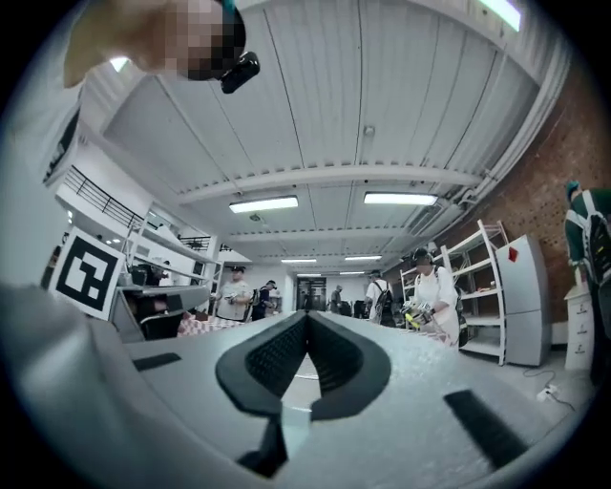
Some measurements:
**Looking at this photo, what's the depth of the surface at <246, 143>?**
1600 millimetres

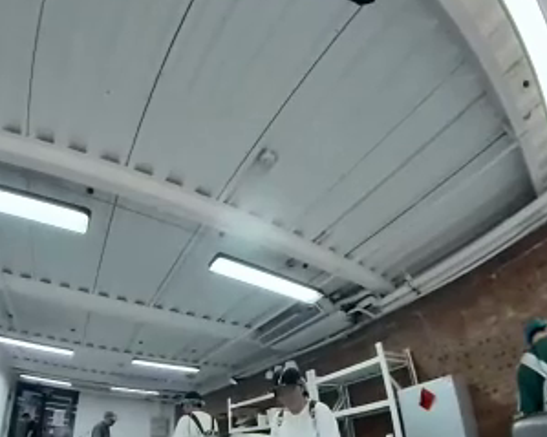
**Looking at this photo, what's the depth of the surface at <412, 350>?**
2884 millimetres

